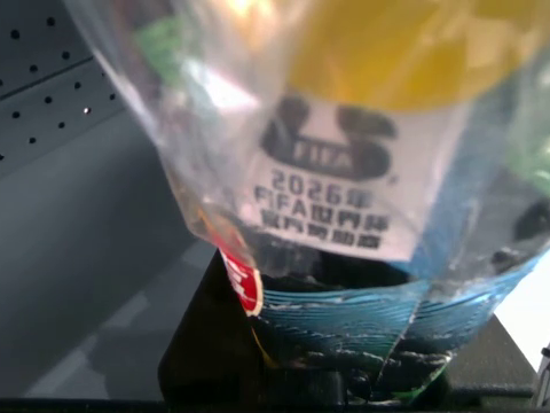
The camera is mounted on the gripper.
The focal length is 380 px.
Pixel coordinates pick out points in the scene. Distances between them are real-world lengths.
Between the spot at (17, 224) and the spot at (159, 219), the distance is 3.6 inches.
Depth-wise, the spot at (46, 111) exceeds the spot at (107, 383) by 3.5 inches.
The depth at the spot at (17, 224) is 10.3 inches.
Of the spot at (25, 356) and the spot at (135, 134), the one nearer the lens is the spot at (25, 356).
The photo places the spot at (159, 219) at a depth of 10.9 inches.
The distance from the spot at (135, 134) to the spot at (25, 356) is 7.4 inches.
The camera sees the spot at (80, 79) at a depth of 12.0 inches.
